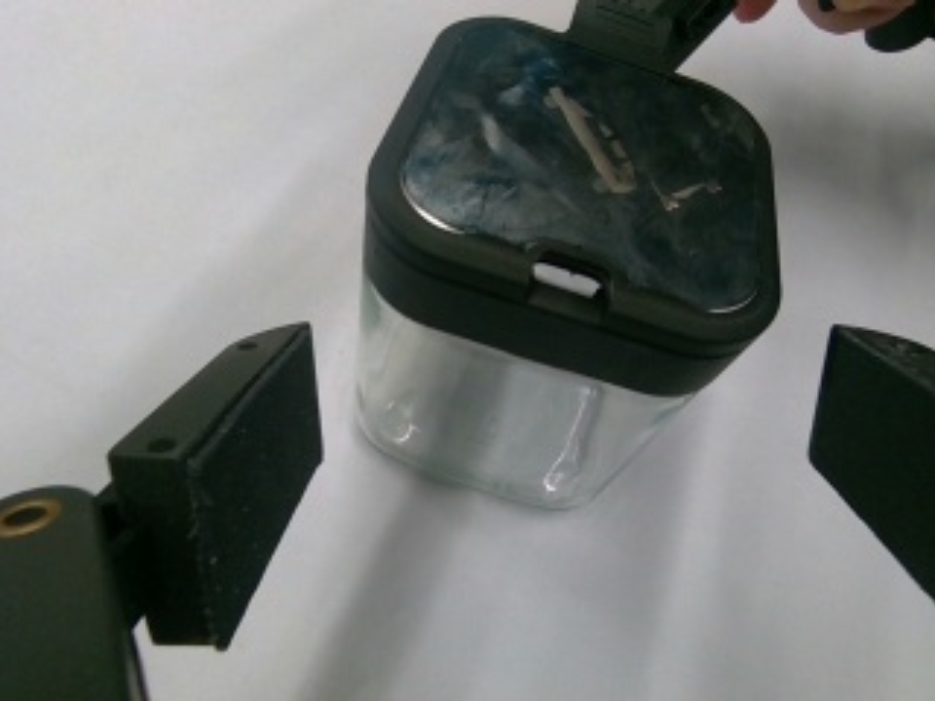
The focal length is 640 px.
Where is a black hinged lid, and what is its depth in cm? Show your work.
Pixel: (574, 243)
Opposite edges: (384, 143), (775, 274)
Size in pixels = sqrt((775 - 384)^2 + (274 - 143)^2) = 412 px
Actual size ≈ 7.1 cm
Distance from the camera = focal length * actual size / size in pixels = 640 * 7.1 / 412 = 11.0 cm
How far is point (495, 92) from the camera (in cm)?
12.1
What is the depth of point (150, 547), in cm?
6.8
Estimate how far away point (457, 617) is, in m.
0.149
